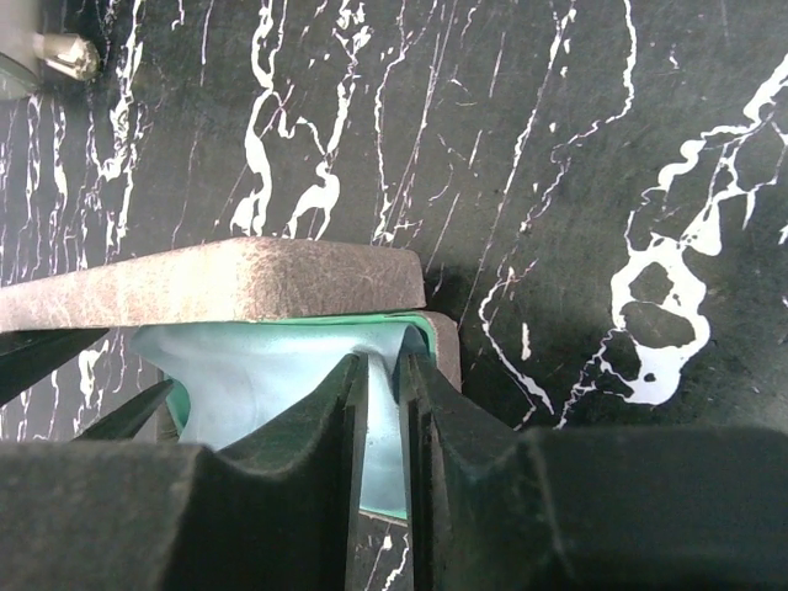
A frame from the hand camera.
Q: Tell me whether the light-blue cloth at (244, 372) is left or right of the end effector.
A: Left.
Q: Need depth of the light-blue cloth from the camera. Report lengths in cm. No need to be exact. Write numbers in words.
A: Eighteen centimetres.
